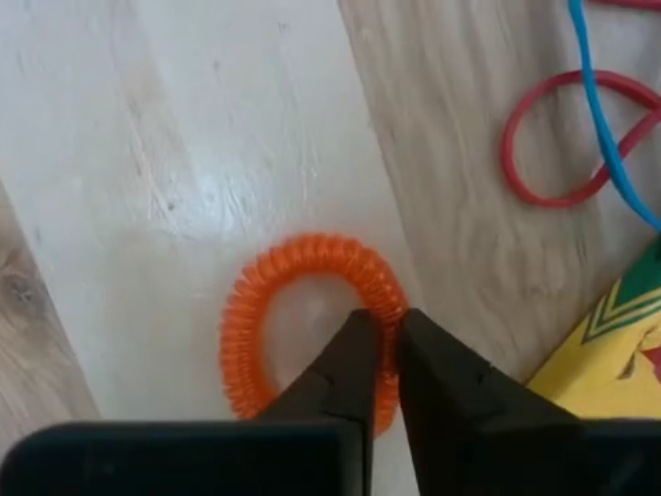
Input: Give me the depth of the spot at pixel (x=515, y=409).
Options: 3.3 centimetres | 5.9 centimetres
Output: 5.9 centimetres
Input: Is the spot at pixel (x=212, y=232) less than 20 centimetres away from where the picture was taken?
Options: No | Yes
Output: Yes
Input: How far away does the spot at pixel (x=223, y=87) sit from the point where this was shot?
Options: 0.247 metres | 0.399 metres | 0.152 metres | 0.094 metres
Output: 0.094 metres
